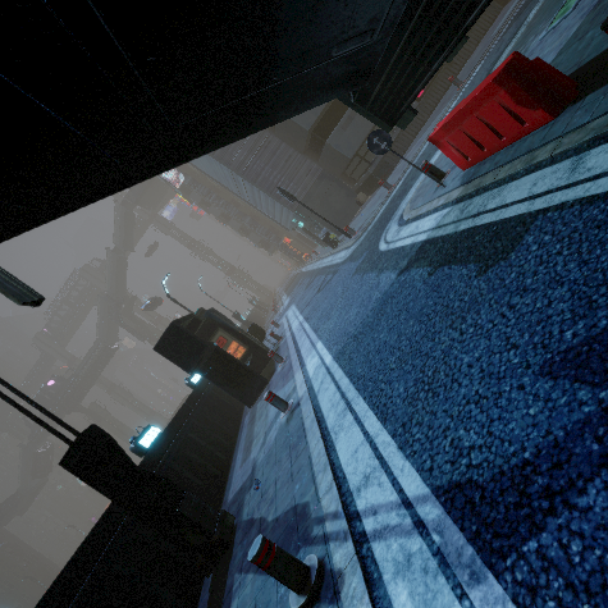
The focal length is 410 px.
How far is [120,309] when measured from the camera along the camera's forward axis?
5934 cm

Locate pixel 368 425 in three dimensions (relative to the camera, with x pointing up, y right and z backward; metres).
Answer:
(-1.38, 0.72, -4.93)

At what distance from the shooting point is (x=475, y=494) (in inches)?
111

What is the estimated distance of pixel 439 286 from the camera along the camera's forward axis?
5.52 metres

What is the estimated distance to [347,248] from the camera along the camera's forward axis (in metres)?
17.7

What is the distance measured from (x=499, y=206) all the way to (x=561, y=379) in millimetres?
3194

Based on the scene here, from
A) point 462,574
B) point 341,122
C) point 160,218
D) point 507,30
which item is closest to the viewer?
point 462,574

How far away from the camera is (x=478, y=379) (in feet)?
11.6

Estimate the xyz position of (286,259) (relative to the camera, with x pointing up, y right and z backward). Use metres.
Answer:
(8.80, -3.62, -77.78)

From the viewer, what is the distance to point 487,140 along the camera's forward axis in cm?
648

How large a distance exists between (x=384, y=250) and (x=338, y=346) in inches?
120

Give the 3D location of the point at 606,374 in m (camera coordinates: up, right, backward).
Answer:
(-0.38, 1.69, -2.48)

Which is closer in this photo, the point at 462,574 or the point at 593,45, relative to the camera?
the point at 462,574

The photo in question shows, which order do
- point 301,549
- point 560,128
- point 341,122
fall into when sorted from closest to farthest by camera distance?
point 301,549 < point 560,128 < point 341,122

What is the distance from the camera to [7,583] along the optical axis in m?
59.9

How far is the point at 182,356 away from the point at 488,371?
11241 mm

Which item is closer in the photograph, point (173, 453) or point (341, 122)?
point (173, 453)

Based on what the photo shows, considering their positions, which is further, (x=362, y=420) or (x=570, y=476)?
(x=362, y=420)

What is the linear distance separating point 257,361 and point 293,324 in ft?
7.54

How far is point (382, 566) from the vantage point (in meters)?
3.30

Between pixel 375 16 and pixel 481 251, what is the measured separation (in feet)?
9.28

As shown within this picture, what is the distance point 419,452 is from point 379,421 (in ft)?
3.45

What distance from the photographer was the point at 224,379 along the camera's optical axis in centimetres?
1408
